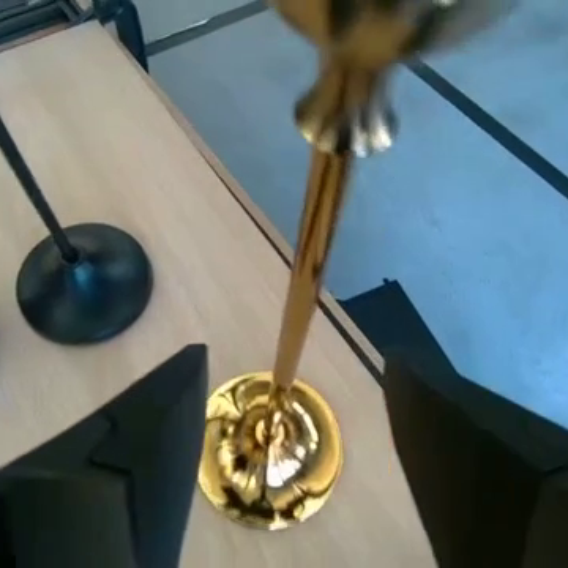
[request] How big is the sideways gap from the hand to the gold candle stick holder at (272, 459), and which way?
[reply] 0.1 in left
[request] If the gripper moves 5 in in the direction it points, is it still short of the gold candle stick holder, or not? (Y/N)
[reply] N
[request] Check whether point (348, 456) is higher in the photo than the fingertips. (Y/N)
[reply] N
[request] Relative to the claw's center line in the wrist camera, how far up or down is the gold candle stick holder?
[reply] 3.6 in down
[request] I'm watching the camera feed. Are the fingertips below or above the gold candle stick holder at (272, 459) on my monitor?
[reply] above
